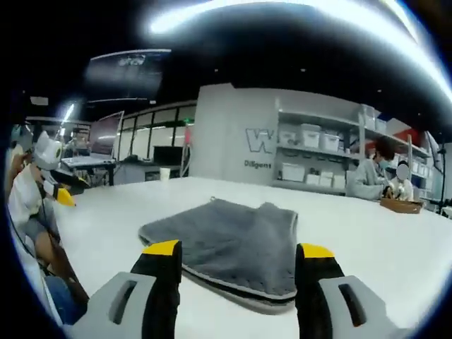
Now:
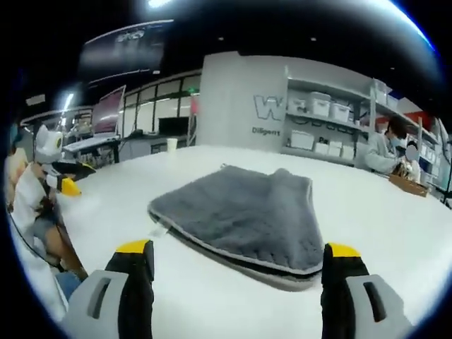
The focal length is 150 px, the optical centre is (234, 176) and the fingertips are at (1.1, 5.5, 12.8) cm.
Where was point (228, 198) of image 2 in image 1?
[214, 229]
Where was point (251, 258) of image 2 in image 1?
[229, 282]
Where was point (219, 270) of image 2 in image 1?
[200, 293]
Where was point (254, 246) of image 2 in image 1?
[233, 272]
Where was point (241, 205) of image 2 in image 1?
[225, 236]
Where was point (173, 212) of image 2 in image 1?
[161, 237]
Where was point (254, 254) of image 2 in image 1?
[232, 279]
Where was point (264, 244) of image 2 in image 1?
[243, 271]
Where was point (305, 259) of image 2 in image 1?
[281, 285]
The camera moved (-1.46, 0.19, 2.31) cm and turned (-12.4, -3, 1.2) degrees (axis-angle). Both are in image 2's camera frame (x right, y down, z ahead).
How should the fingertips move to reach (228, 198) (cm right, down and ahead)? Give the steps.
Match in image 1: (214, 229)
Lens distortion: small
Without the rotation = (214, 229) rotated by (12.4, 3, -1.2) degrees = (223, 195)
Parallax in x = 223 − 228 = -5 px, too small to triangulate
Estimated depth ≈ 31.5 cm
Right of the camera ≈ -1.2 cm
Down from the camera ≈ 4.8 cm
Offset = (right, down, depth) − fingertips = (-1.2, 4.8, 31.5) − (1.1, 5.5, 12.8) = (-2.3, -0.7, 18.7) cm
If I closed now, would that point be between the fingertips? no
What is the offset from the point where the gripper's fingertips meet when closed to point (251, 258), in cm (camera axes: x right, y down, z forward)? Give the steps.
Match in image 1: (229, 282)
Lens distortion: too large to triangulate
Estimated depth ≈ 15.5 cm
Right of the camera ≈ 1.9 cm
Down from the camera ≈ 9.5 cm
Offset = (right, down, depth) − fingertips = (1.9, 9.5, 15.5) − (1.1, 5.5, 12.8) = (0.8, 4.0, 2.7) cm
If I closed now, would that point be between the fingertips? no
